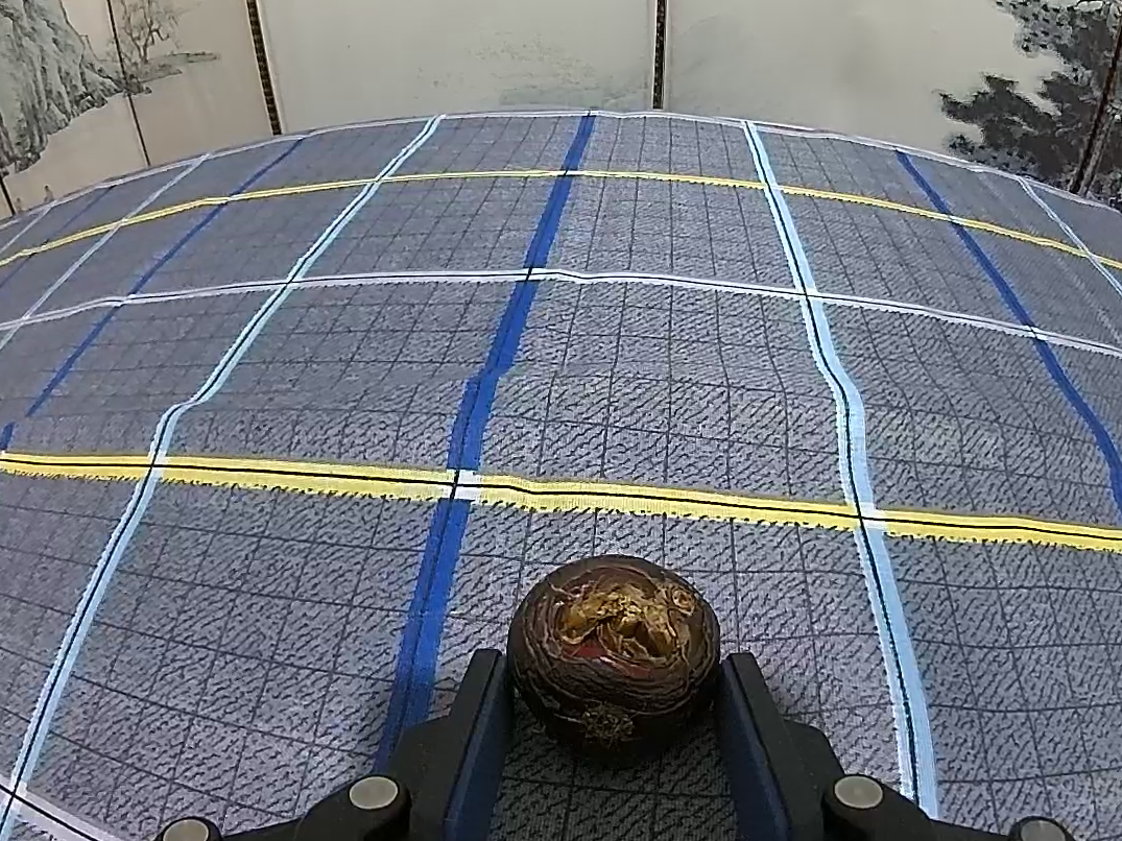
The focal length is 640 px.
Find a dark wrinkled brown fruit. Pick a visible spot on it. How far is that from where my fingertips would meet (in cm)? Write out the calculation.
Where the fingertips would meet: pixel (613, 684), depth ≈ 12.9 cm
Dark wrinkled brown fruit: pixel (611, 640), depth ≈ 10.7 cm
Ahead = object depth - fingertip depth = 10.7 - 12.9 = -2.2 cm
Right of the fingertips ≈ -0.1 cm
Down from the fingertips ≈ -1.4 cm
Straight-line distance = sqrt(ahead^2 + right^2 + down^2) = sqrt((-2.2)^2 + (-0.1)^2 + (-1.4)^2) = 2.6 cm
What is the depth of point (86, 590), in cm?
13.7
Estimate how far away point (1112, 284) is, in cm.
26.0
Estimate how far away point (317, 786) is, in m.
0.111
